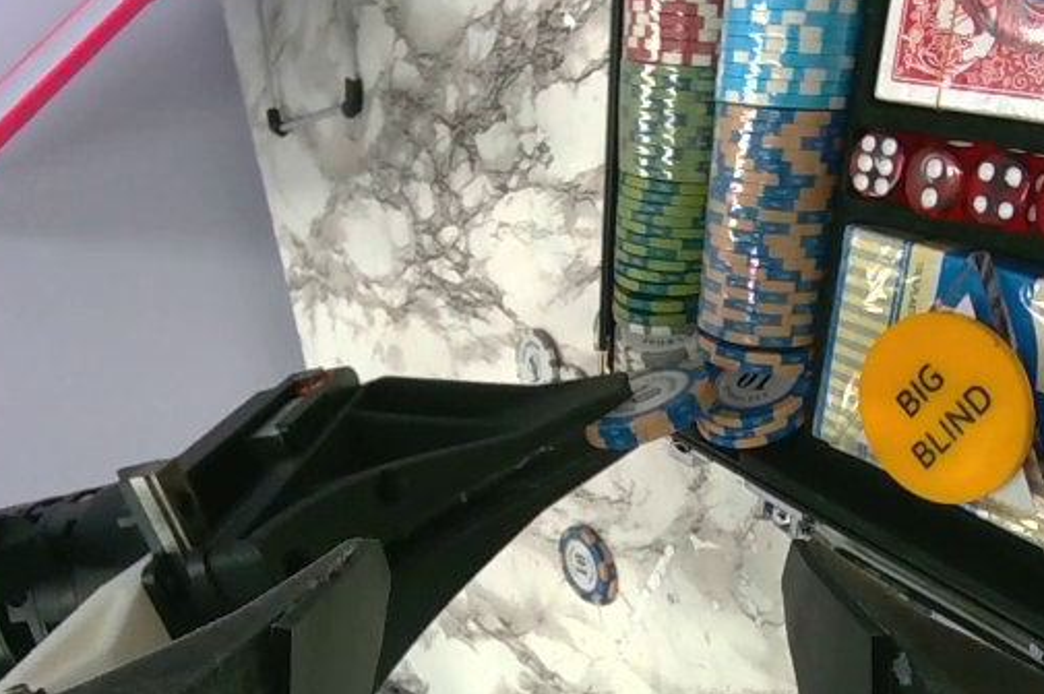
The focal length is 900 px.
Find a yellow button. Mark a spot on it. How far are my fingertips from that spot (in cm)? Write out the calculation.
Where the fingertips would meet: pixel (589, 557), depth ≈ 14.9 cm
Yellow button: pixel (947, 401), depth ≈ 22.1 cm
Forward = object depth − fingertip depth = 22.1 − 14.9 = 7.2 cm
Right of the fingertips ≈ 8.6 cm
Down from the fingertips ≈ -2.9 cm
Total distance = √(forward² + right² + down²) = √(7.2² + 8.6² + (-2.9)²) = 11.6 cm
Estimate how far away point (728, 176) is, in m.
0.252
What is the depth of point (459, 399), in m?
0.266
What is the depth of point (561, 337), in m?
0.429
